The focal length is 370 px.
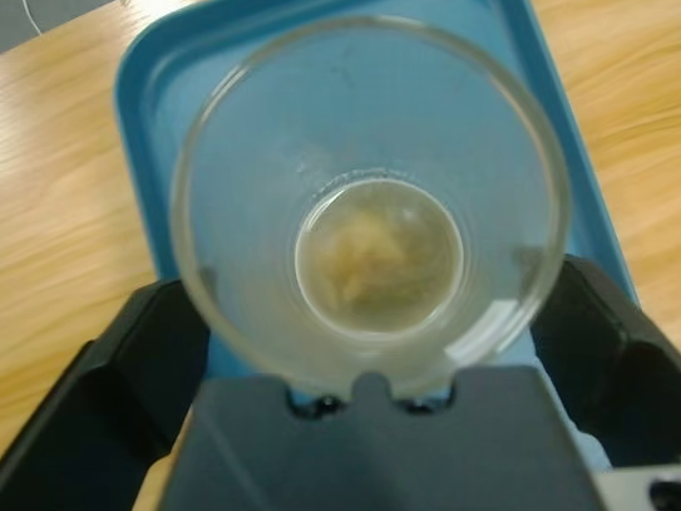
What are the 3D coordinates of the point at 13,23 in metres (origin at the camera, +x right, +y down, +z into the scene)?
(-0.958, -0.678, 1.190)

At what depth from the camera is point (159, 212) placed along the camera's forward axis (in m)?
0.17

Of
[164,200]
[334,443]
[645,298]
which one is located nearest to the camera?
[334,443]

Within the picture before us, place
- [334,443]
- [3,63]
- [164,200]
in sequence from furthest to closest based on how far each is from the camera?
[3,63] > [164,200] > [334,443]

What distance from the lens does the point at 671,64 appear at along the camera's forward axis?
15.0 cm

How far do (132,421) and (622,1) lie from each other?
0.757ft

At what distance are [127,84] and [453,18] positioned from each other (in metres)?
0.14

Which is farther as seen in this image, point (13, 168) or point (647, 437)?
point (13, 168)

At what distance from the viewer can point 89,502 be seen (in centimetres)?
6.6

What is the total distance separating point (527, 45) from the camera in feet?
0.50

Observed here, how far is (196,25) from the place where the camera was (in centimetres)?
17.2

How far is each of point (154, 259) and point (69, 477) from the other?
105mm

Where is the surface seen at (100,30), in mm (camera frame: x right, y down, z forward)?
(-109, -102, 188)

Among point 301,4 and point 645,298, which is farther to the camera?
point 301,4

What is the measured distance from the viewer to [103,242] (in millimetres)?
173

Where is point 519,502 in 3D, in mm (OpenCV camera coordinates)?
(20, 28, 38)

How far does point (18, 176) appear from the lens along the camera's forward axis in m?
0.18

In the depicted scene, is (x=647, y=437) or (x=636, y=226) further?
(x=636, y=226)

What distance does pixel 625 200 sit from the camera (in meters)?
0.14

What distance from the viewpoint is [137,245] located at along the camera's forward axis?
0.17 m

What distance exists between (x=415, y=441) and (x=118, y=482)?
65 mm

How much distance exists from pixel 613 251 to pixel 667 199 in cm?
4.0

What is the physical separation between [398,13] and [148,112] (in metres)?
0.12
